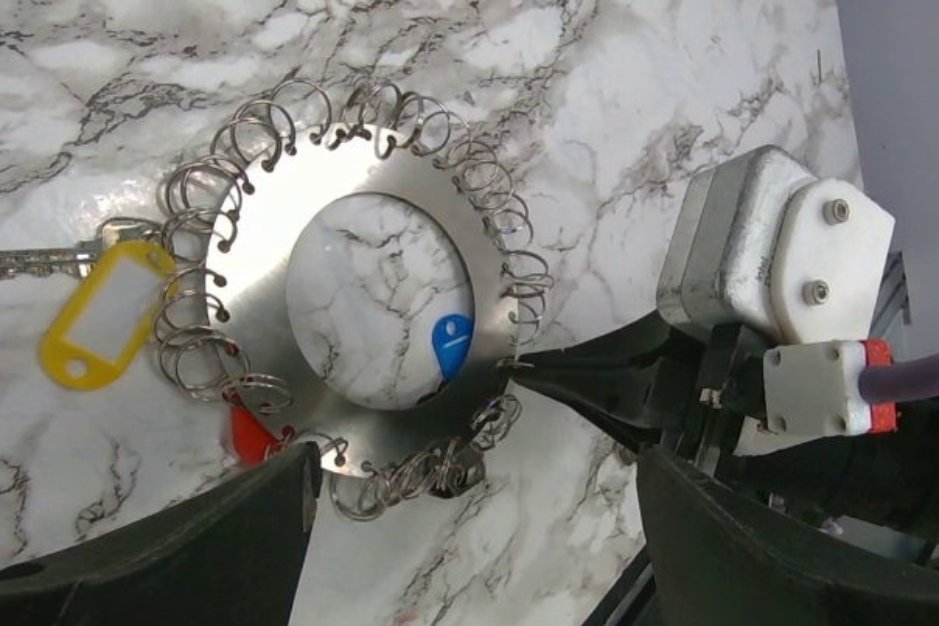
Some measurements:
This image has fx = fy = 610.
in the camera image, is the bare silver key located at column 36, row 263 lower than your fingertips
No.
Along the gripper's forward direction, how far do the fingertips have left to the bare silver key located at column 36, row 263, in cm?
Roughly 5.4 cm.
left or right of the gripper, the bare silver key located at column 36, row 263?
Left.
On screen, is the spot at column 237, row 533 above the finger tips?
No.
